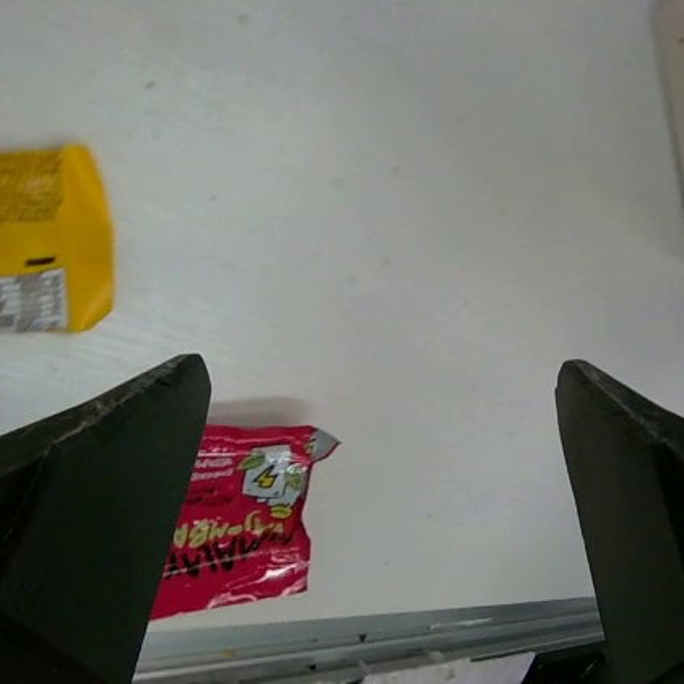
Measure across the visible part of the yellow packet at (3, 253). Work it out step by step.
Physical size ~ 5.7 cm
Edges: (1, 152), (6, 332)
Apparent size = sqrt((6 - 1)**2 + (332 - 152)**2) = 180 px
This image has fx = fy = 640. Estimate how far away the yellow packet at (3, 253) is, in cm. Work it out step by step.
Depth = focal length * physical size / apparent size = 640 * 5.7 / 180 = 20.3 cm
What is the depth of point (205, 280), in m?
0.260
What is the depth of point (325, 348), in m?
0.308
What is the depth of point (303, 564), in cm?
32.4
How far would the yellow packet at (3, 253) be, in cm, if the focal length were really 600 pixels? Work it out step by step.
Depth = focal length * physical size / apparent size = 600 * 5.7 / 180 = 19.0 cm
